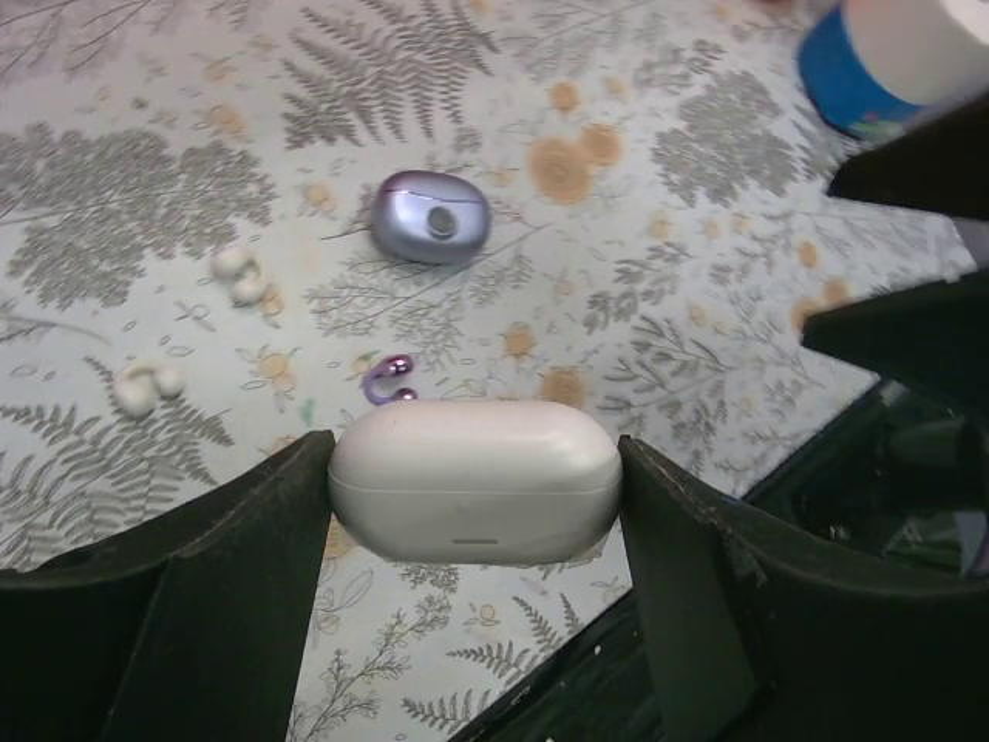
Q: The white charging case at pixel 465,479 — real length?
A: 0.063 m
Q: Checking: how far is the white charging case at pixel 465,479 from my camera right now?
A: 0.127 m
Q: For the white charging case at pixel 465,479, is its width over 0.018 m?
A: Yes
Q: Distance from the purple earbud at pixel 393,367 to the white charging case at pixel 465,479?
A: 0.178 m
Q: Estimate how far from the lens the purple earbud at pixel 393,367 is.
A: 0.299 m
